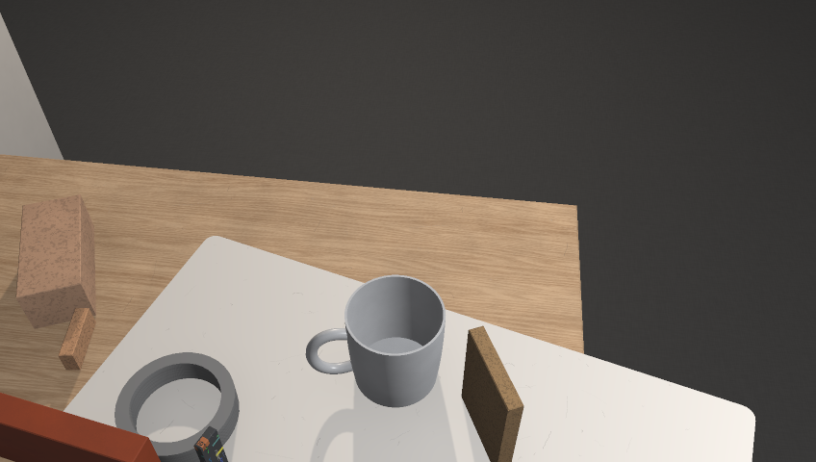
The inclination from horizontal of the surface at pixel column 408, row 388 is 86 deg.
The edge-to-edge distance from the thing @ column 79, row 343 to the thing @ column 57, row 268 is 0.006 m.
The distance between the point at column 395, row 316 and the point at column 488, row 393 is 0.138 m.
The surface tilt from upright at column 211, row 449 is 0 deg.
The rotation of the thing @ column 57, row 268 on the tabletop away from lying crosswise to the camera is 73 deg.
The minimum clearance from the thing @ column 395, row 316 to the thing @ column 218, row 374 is 0.066 m.
